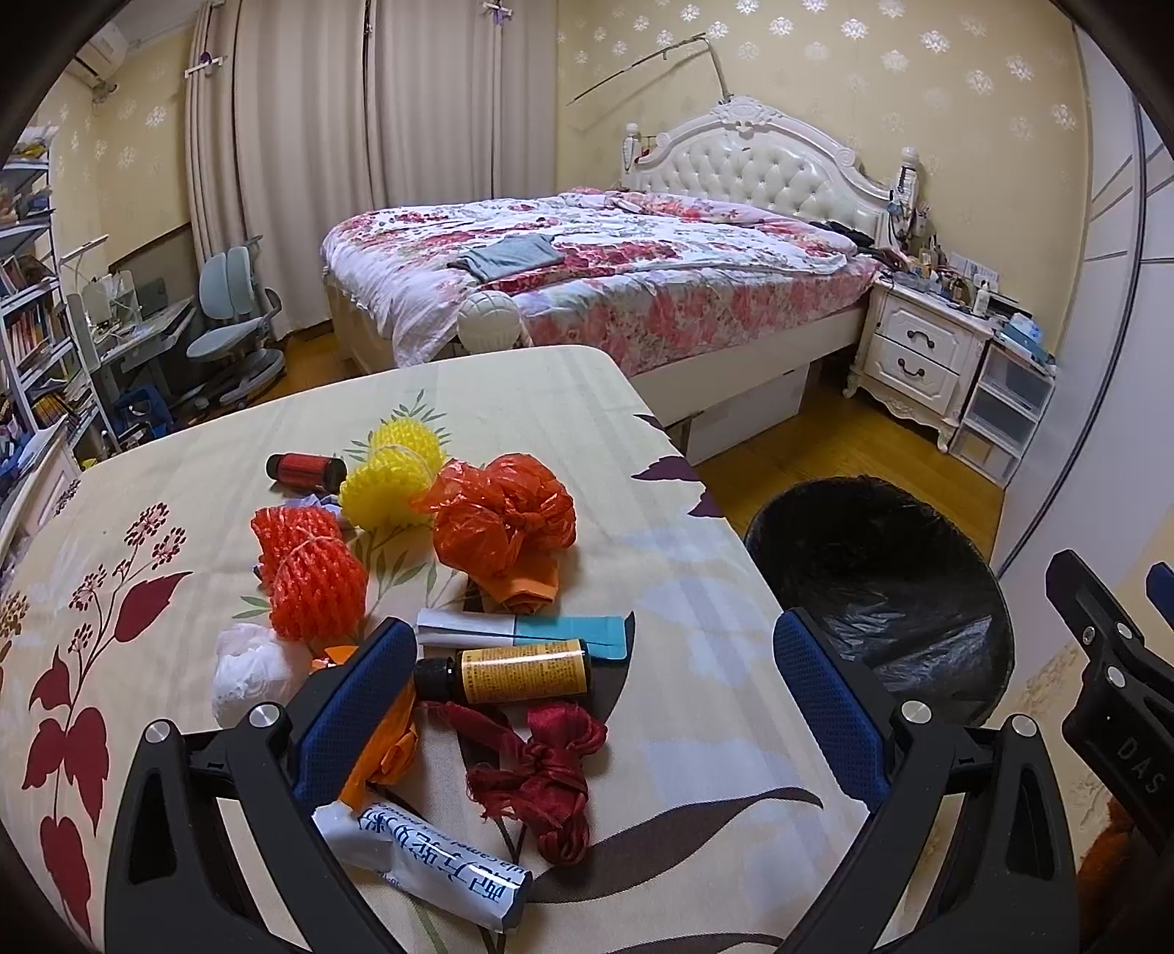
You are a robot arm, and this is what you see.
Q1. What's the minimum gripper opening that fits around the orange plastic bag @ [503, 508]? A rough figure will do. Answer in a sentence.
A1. That'd be about 4 centimetres.

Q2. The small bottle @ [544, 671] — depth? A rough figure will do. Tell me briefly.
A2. About 16 centimetres.

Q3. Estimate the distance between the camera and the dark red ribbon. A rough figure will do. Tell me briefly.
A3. Roughly 12 centimetres from the viewpoint.

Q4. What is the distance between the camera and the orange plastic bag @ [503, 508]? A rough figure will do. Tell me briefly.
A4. About 20 centimetres from the camera.

